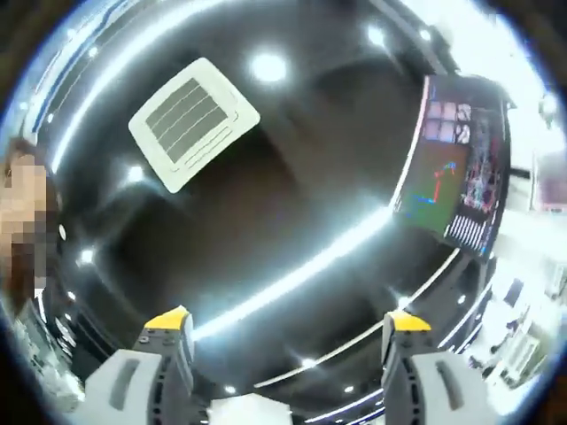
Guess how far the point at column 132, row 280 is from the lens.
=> Approximately 1824 mm
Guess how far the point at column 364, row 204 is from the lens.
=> Approximately 1952 mm
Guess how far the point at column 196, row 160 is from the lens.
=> Approximately 1270 mm
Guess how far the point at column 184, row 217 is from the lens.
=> Approximately 1758 mm
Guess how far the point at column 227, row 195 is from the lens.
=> Approximately 1769 mm
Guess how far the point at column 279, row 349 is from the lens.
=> Approximately 2361 mm
